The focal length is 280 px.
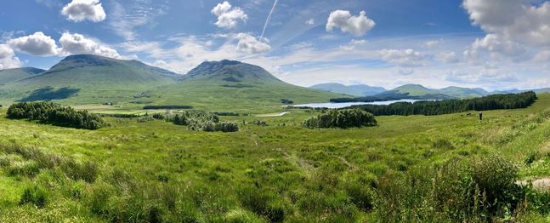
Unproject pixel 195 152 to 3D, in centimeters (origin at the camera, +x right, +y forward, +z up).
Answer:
(-753, 2638, -389)

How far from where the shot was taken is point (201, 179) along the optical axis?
1585cm

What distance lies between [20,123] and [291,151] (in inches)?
2821

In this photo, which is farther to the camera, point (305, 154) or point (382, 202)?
point (305, 154)

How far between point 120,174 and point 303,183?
8.34m

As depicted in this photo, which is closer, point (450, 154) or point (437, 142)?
point (450, 154)

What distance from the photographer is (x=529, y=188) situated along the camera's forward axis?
835 centimetres

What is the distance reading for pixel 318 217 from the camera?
8.81 meters

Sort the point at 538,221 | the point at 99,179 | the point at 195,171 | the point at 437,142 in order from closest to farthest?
the point at 538,221 → the point at 99,179 → the point at 195,171 → the point at 437,142

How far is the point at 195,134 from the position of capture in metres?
58.6

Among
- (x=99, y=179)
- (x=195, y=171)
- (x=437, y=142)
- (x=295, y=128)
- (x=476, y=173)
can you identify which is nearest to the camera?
(x=476, y=173)

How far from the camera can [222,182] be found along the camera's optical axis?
14.7 meters

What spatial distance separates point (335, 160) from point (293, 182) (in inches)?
286

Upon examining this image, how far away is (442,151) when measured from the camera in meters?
20.9

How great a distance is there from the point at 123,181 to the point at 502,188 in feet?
43.8

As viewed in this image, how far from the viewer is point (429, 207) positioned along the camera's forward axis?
25.6 feet

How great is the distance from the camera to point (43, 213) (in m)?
7.81

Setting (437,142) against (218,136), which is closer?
(437,142)

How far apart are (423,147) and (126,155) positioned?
2363 cm

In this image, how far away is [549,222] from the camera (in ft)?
23.6

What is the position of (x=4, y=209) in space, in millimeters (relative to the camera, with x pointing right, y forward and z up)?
(-7734, 7937, -2812)

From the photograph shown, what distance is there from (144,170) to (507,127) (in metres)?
29.8

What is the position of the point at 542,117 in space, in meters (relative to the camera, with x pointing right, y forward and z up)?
(22.42, 24.02, -0.47)
